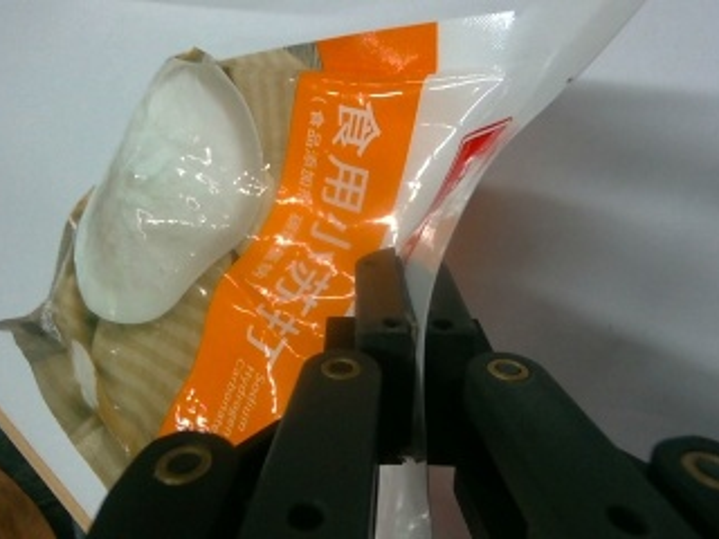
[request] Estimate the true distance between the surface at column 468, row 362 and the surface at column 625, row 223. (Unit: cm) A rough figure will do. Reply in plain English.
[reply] The distance separating the surface at column 468, row 362 and the surface at column 625, row 223 is roughly 8 cm.
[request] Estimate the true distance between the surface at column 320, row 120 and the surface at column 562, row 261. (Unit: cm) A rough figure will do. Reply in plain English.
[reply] The distance separating the surface at column 320, row 120 and the surface at column 562, row 261 is roughly 8 cm.
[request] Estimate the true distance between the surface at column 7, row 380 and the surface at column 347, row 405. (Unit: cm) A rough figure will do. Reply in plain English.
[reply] The distance separating the surface at column 7, row 380 and the surface at column 347, row 405 is roughly 21 cm.
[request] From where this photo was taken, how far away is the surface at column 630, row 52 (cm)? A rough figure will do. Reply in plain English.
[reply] The surface at column 630, row 52 is at a depth of 14 cm.
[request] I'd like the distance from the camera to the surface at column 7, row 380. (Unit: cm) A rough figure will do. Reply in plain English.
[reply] The camera is separated from the surface at column 7, row 380 by 21 cm.
